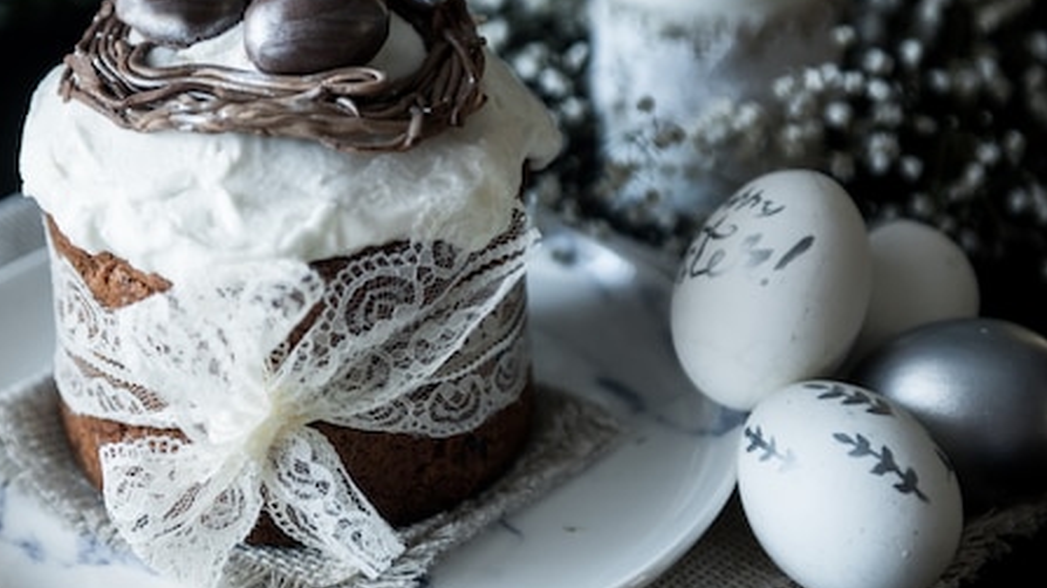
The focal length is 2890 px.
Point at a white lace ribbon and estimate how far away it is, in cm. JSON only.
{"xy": [282, 390], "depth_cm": 62.7}
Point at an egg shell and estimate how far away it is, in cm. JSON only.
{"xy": [771, 286], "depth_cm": 66.1}
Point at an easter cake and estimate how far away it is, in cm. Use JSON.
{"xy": [286, 254], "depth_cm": 61.4}
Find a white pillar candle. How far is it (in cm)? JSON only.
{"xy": [708, 15], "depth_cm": 78.8}
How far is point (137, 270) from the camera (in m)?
0.638
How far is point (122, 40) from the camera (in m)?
0.658
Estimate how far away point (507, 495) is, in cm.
67.2
